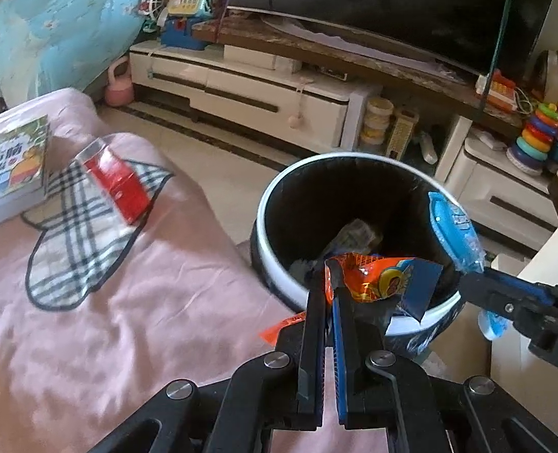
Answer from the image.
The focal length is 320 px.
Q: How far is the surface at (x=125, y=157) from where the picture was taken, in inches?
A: 12.9in
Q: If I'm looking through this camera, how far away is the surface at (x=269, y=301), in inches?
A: 8.7in
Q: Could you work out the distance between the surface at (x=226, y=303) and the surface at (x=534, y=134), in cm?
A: 104.2cm
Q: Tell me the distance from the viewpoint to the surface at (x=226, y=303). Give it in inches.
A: 8.7in
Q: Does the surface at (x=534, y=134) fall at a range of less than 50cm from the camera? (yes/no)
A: no
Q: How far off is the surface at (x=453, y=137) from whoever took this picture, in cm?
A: 93.8cm
